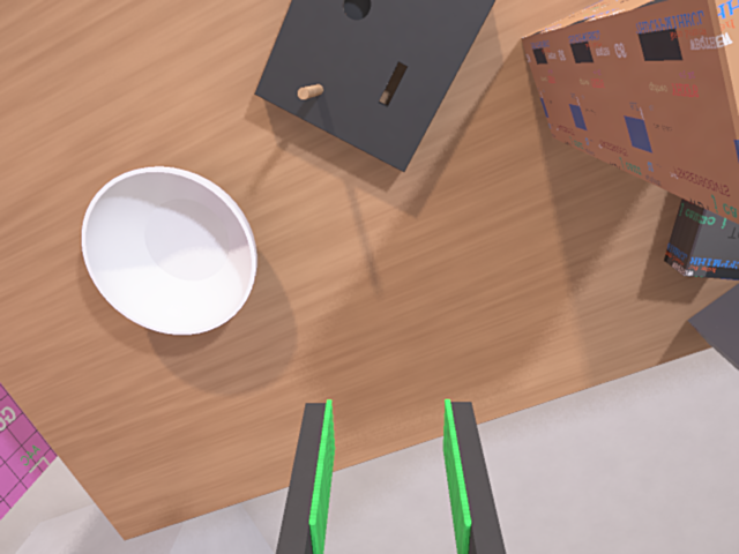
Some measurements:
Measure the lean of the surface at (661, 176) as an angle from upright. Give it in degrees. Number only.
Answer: 0
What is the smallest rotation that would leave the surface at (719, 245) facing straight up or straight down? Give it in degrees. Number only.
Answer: 0
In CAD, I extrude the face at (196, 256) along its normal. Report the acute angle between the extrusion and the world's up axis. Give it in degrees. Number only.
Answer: 0
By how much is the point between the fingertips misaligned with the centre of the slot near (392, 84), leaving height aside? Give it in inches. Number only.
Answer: 3
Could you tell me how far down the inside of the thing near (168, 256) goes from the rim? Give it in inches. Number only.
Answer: 1
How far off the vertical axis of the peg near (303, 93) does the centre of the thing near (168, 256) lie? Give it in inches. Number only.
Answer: 4
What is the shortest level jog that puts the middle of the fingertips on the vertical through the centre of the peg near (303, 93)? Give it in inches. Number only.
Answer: 4
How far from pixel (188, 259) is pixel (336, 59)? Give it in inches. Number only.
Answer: 5
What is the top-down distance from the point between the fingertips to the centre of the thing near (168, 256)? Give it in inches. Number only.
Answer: 4
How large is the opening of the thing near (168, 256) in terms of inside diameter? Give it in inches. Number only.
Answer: 3
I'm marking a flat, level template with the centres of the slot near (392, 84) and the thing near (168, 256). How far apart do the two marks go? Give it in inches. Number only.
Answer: 5
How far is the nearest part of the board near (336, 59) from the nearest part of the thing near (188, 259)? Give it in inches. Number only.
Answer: 2
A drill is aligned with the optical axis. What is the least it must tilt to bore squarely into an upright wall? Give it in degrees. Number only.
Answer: 69
